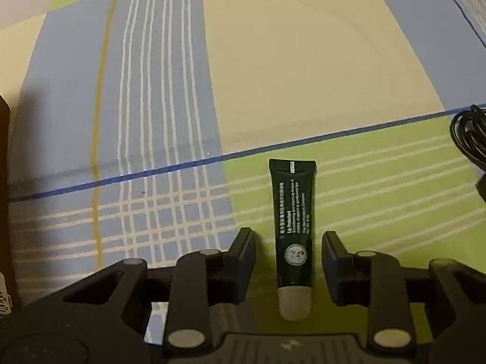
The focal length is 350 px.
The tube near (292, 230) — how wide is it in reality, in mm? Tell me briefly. 18mm wide.
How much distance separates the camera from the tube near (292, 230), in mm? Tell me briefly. Depth: 167mm.
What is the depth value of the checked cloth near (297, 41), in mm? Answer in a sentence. The checked cloth near (297, 41) sits about 236mm away.
